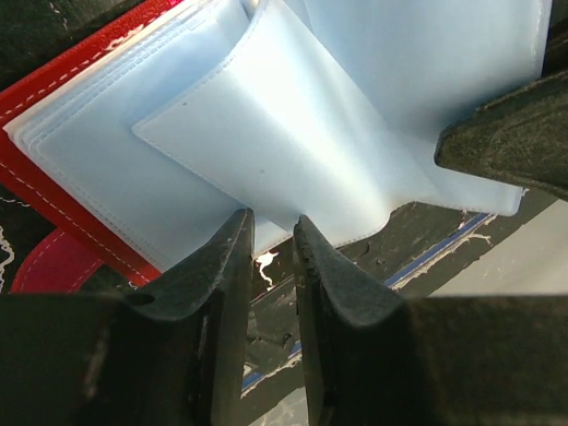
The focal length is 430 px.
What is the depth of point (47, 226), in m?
0.122
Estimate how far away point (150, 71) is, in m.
0.106
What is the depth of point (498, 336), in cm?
3.2
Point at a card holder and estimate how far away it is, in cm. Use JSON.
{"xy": [300, 92], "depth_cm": 12.0}
